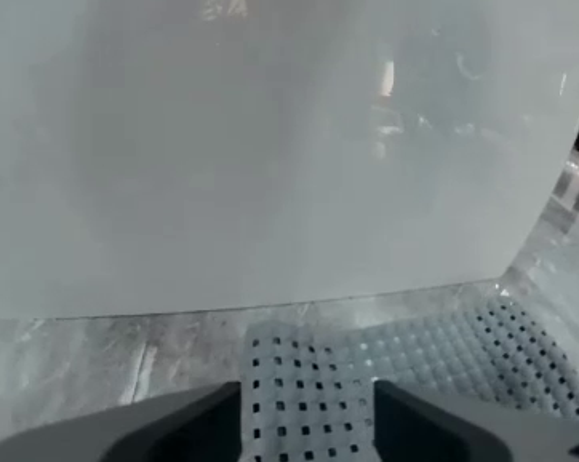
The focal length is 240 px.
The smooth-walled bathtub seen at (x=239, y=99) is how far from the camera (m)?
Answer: 0.240 metres
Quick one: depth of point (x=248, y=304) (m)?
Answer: 0.392 metres
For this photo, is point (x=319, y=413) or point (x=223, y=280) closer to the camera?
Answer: point (x=319, y=413)
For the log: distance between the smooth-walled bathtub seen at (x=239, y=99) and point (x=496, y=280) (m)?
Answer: 0.564 metres
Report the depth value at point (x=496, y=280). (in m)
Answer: 0.399 metres
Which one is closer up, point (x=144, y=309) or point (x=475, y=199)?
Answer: point (x=475, y=199)
